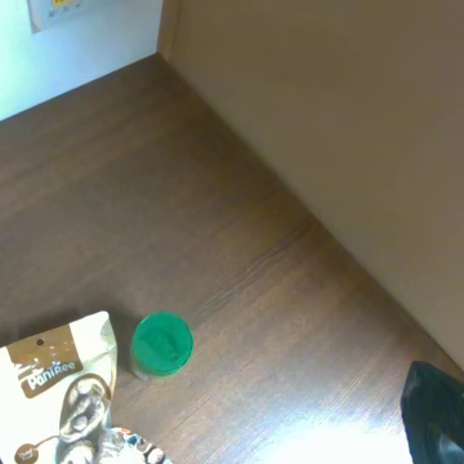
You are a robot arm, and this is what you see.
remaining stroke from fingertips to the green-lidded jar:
29.2 centimetres
